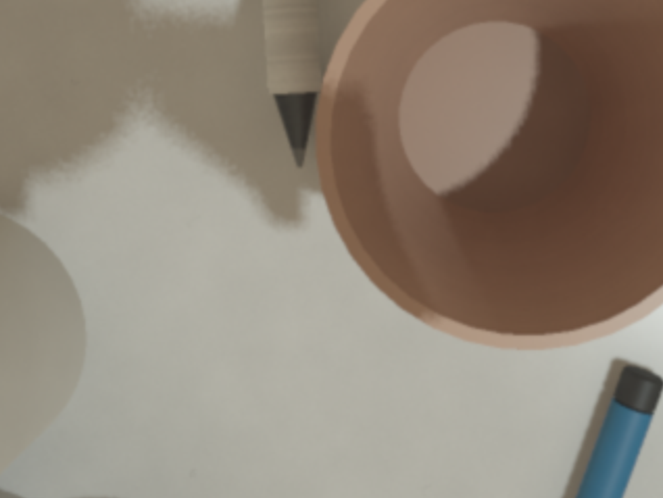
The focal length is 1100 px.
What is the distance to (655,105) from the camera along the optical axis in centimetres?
25.5

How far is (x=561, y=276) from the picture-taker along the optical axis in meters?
0.253

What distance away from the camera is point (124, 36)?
31.7cm

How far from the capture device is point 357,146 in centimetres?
24.8

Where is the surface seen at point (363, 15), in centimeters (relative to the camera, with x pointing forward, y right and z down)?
(21.5, 0.6, -4.6)

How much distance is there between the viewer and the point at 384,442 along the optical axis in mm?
331

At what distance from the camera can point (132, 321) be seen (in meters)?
0.330

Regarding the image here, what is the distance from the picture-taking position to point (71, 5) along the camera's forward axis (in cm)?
31.6

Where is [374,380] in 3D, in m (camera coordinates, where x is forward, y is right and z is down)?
(0.328, 0.013, 0.039)

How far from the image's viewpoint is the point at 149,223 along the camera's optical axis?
1.067ft

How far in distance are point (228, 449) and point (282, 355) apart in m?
0.034

